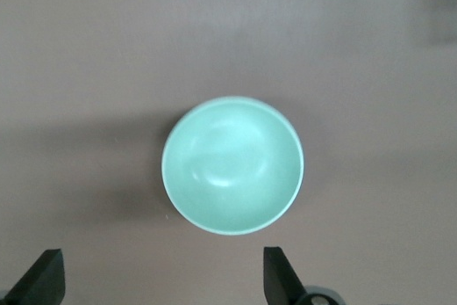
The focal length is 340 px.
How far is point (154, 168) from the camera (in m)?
0.372
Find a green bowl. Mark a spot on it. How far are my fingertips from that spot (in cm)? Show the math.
Where the fingertips would meet: pixel (164, 254), depth ~ 16.4 cm
Green bowl: pixel (232, 166), depth ~ 36.4 cm
Forward = object depth - fingertip depth = 36.4 - 16.4 = 20.0 cm
Right of the fingertips ~ 6.0 cm
Down from the fingertips ~ -2.1 cm
Distance = sqrt(forward**2 + right**2 + down**2) = sqrt(20.0**2 + 6.0**2 + (-2.1)**2) = 21.0 cm
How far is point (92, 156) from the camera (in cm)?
37.0
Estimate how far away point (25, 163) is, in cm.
37.4
